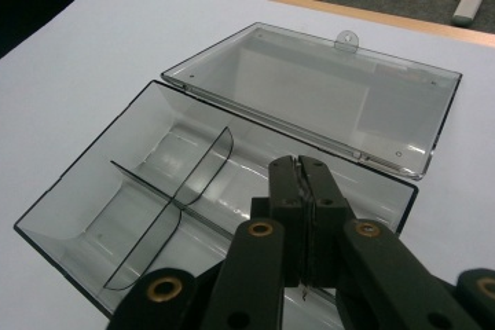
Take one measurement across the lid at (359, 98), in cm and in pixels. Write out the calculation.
Physical size ~ 18.6 cm
Opposite edges: (216, 44), (440, 130)
Apparent size = sqrt((440 - 216)**2 + (130 - 44)**2) = 240 px
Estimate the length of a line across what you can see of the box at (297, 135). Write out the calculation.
Physical size ~ 28.7 cm
Opposite edges: (22, 215), (454, 91)
Apparent size = sqrt((454 - 22)**2 + (215 - 91)**2) = 449 px
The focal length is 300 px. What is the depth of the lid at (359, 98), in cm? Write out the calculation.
Depth = focal length * physical size / apparent size = 300 * 18.6 / 240 = 23.2 cm
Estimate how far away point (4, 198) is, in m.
0.24
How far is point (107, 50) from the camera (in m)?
0.32
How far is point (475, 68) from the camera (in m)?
0.22
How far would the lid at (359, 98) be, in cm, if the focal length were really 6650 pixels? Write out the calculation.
Depth = focal length * physical size / apparent size = 6650 * 18.6 / 240 = 515.4 cm
